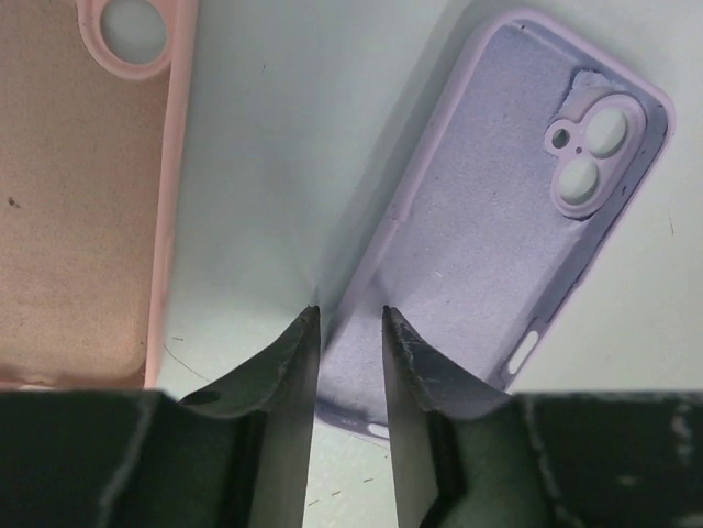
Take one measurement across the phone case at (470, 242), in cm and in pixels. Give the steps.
Real span ≈ 15.8 cm
Edge pixels: (352, 429), (594, 48)
Apparent span = √((594 − 352)² + (429 − 48)²) = 451 px
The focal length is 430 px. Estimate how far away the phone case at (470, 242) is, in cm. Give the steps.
Distance from the camera = focal length × real span ÷ apparent span = 430 × 15.8 ÷ 451 = 15.1 cm
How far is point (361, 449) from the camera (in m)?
0.180
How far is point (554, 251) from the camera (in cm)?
15.8
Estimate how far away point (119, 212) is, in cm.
12.8
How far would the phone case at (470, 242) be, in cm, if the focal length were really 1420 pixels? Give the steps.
Distance from the camera = focal length × real span ÷ apparent span = 1420 × 15.8 ÷ 451 = 49.7 cm
